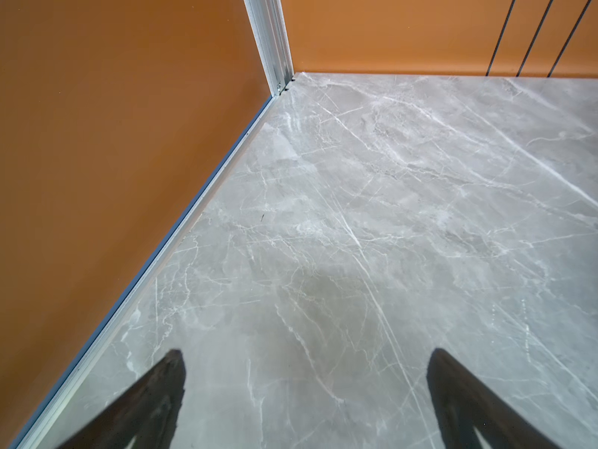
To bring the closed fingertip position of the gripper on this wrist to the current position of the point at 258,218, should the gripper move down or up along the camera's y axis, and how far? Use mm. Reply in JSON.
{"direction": "up", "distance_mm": 56}

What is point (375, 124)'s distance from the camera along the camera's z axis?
322 mm

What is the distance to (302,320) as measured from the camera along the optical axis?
209 millimetres

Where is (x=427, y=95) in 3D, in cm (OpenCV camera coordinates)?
(17.5, -16.4, 33.3)

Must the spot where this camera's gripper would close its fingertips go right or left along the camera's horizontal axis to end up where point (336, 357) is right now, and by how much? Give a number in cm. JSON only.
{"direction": "right", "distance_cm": 2.6}

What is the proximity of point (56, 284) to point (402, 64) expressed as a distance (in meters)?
0.517

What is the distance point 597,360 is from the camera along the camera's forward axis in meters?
0.155

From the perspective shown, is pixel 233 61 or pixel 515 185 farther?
pixel 233 61

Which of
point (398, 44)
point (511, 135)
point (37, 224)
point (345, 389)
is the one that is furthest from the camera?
point (398, 44)

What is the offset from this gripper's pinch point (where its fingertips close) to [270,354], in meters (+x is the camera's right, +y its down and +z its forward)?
(-0.025, 0.046, 0.106)

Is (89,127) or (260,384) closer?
(260,384)

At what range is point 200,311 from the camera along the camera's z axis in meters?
0.234

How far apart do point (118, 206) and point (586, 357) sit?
16.23 inches

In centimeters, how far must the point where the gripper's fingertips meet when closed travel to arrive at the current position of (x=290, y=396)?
11.0

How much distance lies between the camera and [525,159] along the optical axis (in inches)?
9.68

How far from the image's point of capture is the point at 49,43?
20.8 centimetres

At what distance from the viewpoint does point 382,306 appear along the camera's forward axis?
20.1cm

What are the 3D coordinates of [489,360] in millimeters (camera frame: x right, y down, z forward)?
(129, 86, 167)

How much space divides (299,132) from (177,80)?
0.161 meters

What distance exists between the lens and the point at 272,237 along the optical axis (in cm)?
26.0

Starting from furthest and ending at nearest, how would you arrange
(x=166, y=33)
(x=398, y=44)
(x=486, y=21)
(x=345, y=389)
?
(x=398, y=44)
(x=486, y=21)
(x=166, y=33)
(x=345, y=389)

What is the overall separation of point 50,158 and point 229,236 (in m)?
0.162

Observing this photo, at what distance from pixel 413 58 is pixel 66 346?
0.560 m

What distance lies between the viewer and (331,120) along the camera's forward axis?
34.7 centimetres

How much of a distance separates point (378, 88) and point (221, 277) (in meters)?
0.325

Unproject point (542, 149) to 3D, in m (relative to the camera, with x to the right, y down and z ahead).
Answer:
(0.250, -0.071, 0.247)

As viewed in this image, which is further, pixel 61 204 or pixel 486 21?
pixel 486 21
